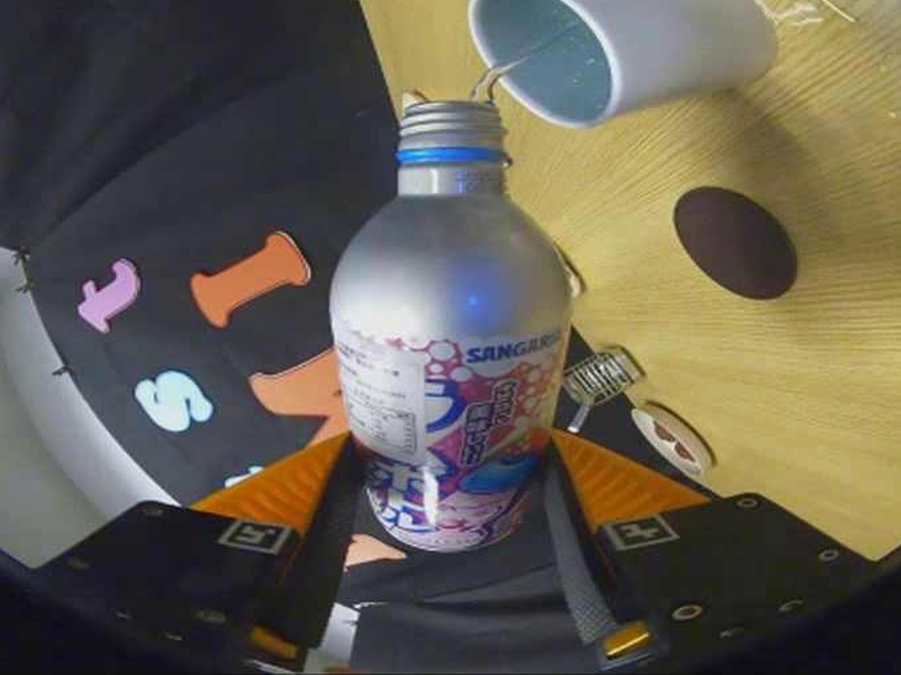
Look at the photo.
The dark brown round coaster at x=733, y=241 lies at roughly 18.3 centimetres from the camera.
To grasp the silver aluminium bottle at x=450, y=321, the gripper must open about 5.8 centimetres.
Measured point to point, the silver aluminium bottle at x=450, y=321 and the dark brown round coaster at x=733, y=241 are 17.8 centimetres apart.
